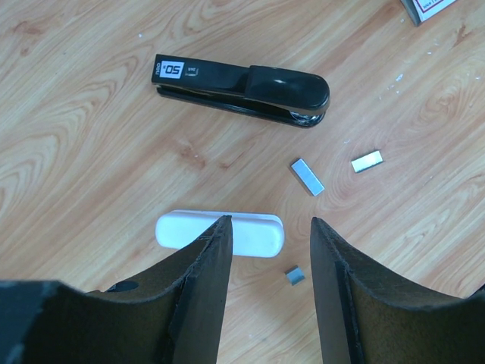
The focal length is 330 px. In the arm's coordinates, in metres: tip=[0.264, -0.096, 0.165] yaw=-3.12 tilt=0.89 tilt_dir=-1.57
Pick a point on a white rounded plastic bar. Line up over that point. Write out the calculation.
White rounded plastic bar: at (249, 236)
Going straight down, the gripper lands at: (266, 203)
Gap right in the image ~ -0.013 m
Gap up in the image ~ -0.023 m
Image right, in the arm's axes = (cos(yaw), sin(yaw)) = (cos(-3.12), sin(-3.12)) = (-1.000, -0.022)
Image up, in the arm's axes = (-sin(yaw), cos(yaw)) = (0.022, -1.000)
Move = gap right * image right + gap up * image up = -0.013 * (-1.000, -0.022) + (-0.023) * (0.022, -1.000) = (0.012, 0.023) m
Target = tip + move = (0.264, -0.096) + (0.012, 0.023) = (0.276, -0.073) m
Distance to move = sqrt(0.012**2 + 0.023**2) = 0.026 m
Lined up before moving (within 0.02 m)? 0.026 >= 0.02, so no
